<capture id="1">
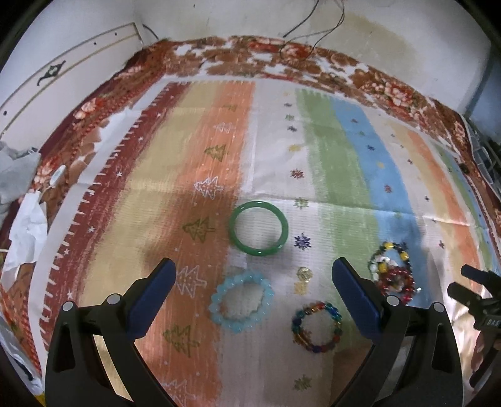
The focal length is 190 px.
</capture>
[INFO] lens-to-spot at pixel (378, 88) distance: 61.0 cm
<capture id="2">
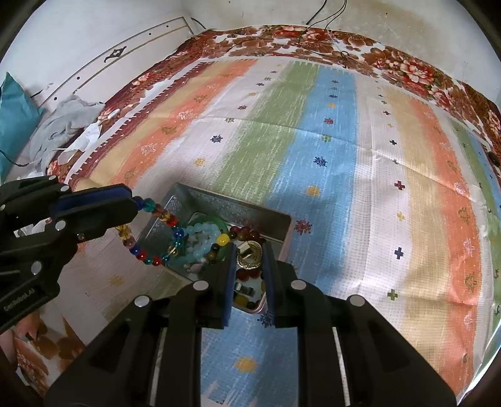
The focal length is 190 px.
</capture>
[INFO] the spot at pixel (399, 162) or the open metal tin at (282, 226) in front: the open metal tin at (282, 226)
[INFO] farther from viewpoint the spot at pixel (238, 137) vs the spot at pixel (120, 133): the spot at pixel (120, 133)
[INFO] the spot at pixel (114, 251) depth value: 23.7 cm
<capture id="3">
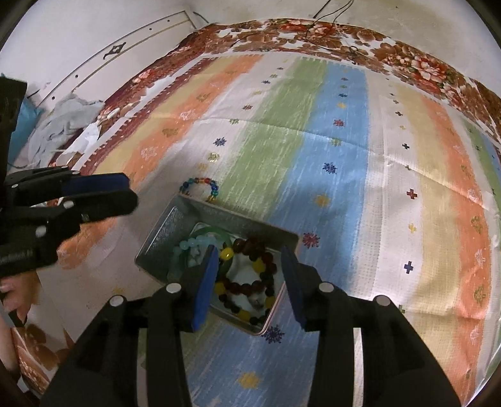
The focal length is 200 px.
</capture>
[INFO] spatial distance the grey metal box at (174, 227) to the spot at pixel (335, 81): 51.0 cm
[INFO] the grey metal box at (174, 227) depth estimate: 21.8 cm
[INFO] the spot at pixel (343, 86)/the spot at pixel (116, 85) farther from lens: the spot at pixel (116, 85)
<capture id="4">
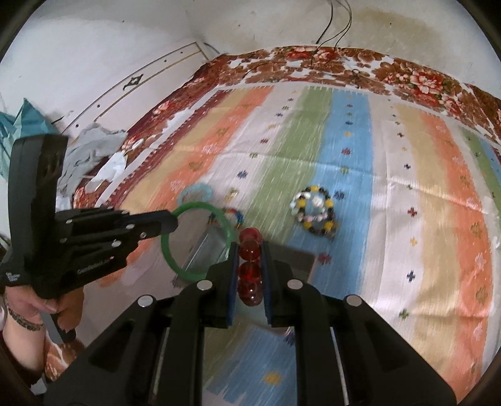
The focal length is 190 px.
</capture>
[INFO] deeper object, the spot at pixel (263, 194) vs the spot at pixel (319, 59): the spot at pixel (319, 59)
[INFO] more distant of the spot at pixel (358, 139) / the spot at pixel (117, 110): the spot at pixel (117, 110)
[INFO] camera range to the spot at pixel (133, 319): 5.1 cm
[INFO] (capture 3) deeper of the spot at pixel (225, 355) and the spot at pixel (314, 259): the spot at pixel (314, 259)
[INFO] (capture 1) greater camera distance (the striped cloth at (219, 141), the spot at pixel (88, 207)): the striped cloth at (219, 141)
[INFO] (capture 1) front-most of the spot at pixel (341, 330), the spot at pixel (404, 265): the spot at pixel (341, 330)
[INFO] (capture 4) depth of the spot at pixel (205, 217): 34.2 cm
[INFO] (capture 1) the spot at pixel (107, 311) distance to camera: 5.4 cm
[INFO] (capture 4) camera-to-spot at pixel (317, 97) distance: 53.0 cm
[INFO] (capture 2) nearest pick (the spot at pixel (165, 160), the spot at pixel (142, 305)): the spot at pixel (142, 305)
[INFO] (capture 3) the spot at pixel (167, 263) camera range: 22.0 cm
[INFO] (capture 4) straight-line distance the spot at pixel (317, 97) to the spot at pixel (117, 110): 92.8 cm
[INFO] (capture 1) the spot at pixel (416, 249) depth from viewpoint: 24.6 cm
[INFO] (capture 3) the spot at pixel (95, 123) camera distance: 46.6 cm
